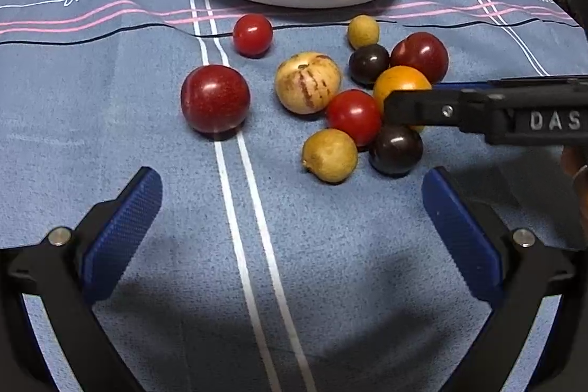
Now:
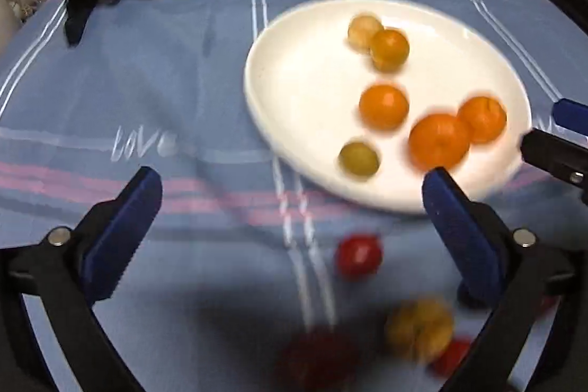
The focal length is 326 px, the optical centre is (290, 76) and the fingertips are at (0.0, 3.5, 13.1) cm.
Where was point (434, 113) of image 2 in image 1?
out of view
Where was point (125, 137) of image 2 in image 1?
out of view
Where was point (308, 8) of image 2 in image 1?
out of view
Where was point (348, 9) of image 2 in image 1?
out of view
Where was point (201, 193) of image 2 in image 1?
[131, 6]
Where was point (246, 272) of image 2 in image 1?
[162, 49]
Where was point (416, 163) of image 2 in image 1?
out of view
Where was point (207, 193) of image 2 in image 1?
[136, 6]
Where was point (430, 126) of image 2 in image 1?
out of view
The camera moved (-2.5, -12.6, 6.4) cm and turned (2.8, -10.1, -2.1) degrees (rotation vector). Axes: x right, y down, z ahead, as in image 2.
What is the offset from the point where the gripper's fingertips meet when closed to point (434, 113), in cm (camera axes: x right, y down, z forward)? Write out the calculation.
In image 1: out of view, so can't triangulate
Depth ≈ 20.7 cm
Right of the camera ≈ 9.8 cm
Down from the camera ≈ 2.5 cm
From the fingertips = (right, down, depth) − fingertips = (9.8, 2.5, 20.7) − (0.0, 3.5, 13.1) = (9.8, -1.0, 7.6) cm
Between the fingers? no
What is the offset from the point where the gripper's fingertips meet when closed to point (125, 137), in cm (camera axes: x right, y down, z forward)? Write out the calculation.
In image 1: out of view, so can't triangulate
Depth ≈ 23.7 cm
Right of the camera ≈ -13.4 cm
Down from the camera ≈ 5.0 cm
From the fingertips = (right, down, depth) − fingertips = (-13.4, 5.0, 23.7) − (0.0, 3.5, 13.1) = (-13.4, 1.5, 10.6) cm
Between the fingers? no
